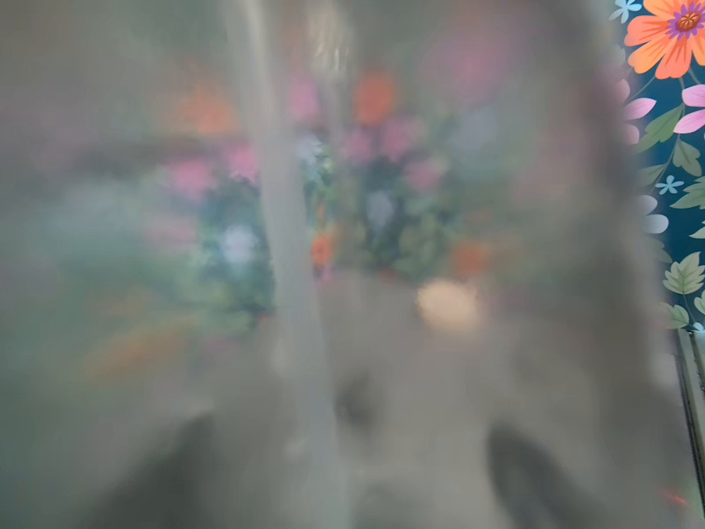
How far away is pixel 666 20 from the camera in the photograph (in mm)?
399

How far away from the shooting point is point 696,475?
33.0cm

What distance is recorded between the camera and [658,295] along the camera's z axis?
51.5 centimetres

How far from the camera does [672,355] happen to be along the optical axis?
0.486m

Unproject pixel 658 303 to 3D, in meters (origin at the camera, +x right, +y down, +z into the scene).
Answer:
(0.542, 0.064, 0.519)

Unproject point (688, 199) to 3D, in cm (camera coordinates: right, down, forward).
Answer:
(51.4, -9.4, 44.9)

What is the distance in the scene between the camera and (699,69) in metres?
0.398

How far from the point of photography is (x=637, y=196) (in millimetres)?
484

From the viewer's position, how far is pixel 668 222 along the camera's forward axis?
47.2 cm

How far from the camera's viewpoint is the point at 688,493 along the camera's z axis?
31.3 cm

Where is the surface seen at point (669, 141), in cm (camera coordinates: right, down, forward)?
(47.3, -17.1, 43.8)

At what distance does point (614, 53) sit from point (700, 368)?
466 millimetres

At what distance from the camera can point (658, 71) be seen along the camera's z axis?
1.373ft
